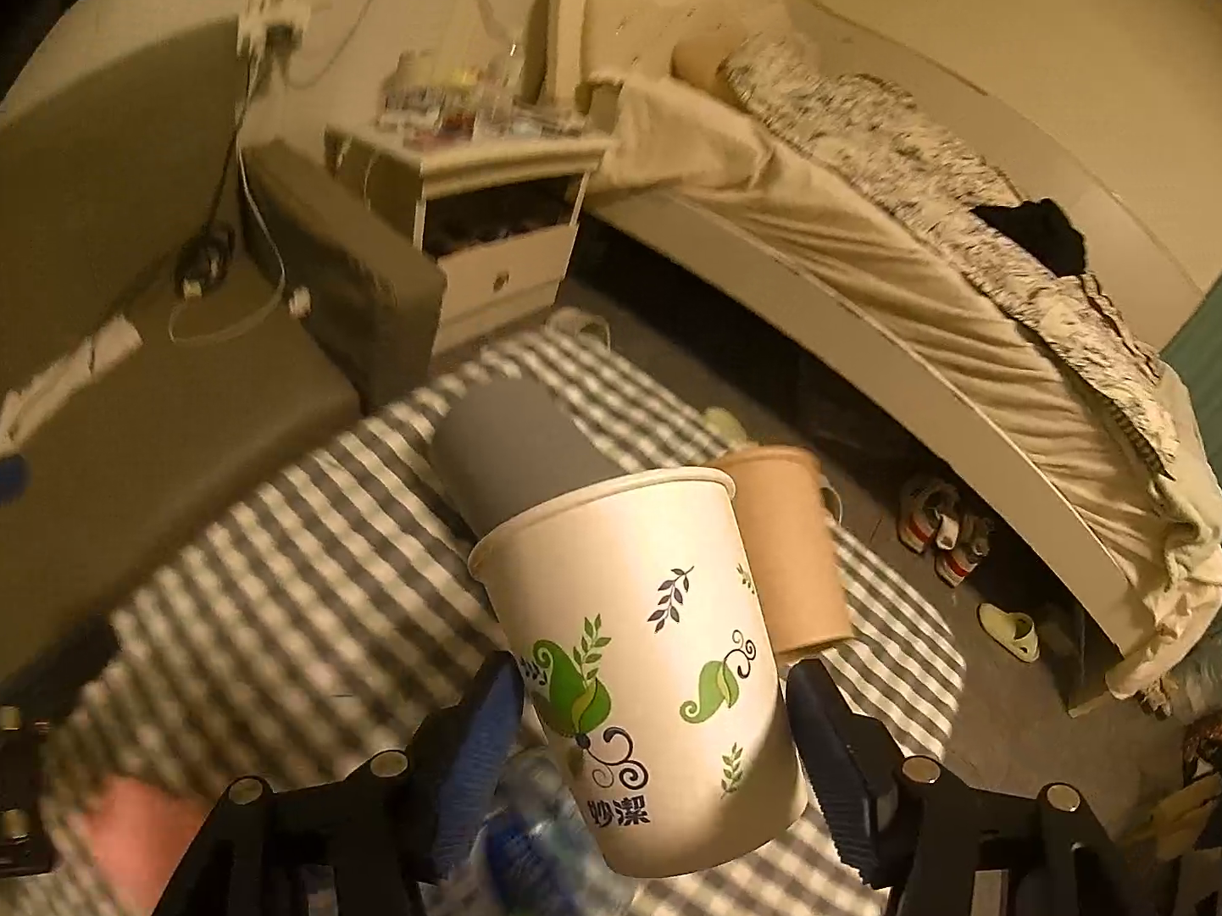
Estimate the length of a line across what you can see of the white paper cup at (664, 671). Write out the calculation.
Actual size ≈ 5.1 cm
Opposite edges: (533, 703), (768, 647)
Size in pixels = √((768 − 533)² + (703 − 647)²) = 242 px
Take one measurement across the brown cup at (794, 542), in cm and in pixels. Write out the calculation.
Actual size ≈ 9.0 cm
Opposite edges: (763, 446), (829, 646)
Size in pixels = √((829 − 763)² + (646 − 446)²) = 211 px
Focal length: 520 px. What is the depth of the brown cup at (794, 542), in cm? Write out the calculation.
Distance from the camera = focal length × actual size / size in pixels = 520 × 9.0 / 211 = 22.2 cm
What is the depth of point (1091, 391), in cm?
69.8
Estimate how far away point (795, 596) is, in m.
0.21
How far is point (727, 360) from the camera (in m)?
1.30
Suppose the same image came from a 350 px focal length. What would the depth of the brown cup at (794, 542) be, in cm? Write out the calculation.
Distance from the camera = focal length × actual size / size in pixels = 350 × 9.0 / 211 = 14.9 cm
